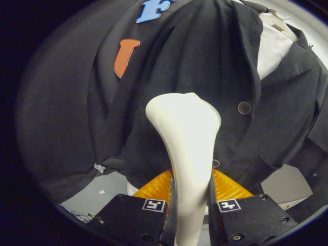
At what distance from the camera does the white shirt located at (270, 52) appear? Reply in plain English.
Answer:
That's 10.8 cm.
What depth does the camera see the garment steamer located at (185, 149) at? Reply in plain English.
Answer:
11.8 cm or so.
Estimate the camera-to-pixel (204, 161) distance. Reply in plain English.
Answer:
It's about 11.4 cm away.
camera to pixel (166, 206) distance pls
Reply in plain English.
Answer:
Its depth is about 6.6 cm.
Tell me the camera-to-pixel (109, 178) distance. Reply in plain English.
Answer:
It's 114.7 cm away.
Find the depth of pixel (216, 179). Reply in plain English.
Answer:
The depth is 10.2 cm.
